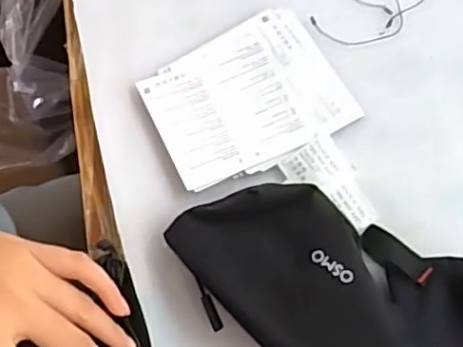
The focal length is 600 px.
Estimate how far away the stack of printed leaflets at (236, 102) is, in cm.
43.5
